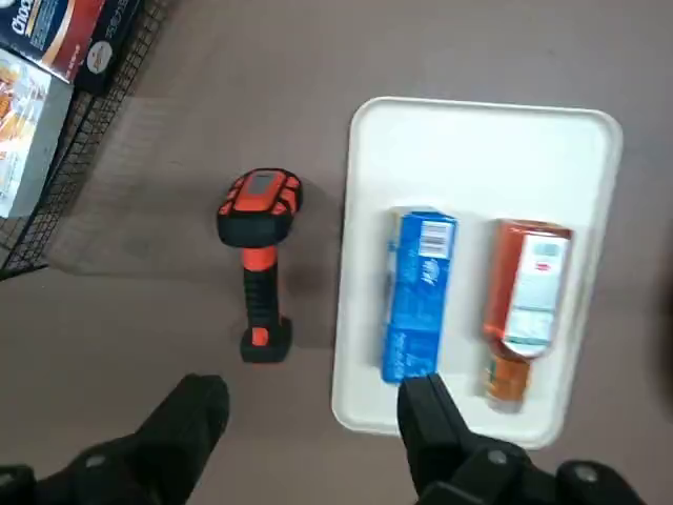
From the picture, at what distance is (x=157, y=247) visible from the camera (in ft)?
1.533

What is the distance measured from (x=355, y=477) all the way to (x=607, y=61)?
0.538 metres

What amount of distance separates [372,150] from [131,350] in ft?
1.231

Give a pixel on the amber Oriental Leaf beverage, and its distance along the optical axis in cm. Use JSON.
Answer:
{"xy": [523, 304], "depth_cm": 38.3}

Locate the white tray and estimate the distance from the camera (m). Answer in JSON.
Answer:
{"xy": [473, 148], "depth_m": 0.416}

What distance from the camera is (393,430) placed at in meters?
0.490

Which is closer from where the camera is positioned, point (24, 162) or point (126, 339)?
point (24, 162)

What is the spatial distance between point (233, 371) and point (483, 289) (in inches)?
12.10

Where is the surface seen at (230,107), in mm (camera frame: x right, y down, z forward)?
(-115, -157, 427)

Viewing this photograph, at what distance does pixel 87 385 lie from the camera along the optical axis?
1.683 feet

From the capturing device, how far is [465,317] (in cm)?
45.4

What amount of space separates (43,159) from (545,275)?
20.77 inches

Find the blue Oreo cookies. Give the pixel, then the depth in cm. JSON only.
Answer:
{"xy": [415, 294], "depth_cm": 39.6}

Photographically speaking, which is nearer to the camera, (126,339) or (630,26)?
(630,26)

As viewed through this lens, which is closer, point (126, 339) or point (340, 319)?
point (340, 319)

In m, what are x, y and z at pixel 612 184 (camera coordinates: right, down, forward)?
(0.280, -0.074, 0.413)

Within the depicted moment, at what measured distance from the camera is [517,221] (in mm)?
414

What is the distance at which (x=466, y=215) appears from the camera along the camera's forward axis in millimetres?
431

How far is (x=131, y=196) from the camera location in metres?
0.457

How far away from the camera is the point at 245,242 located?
0.363m
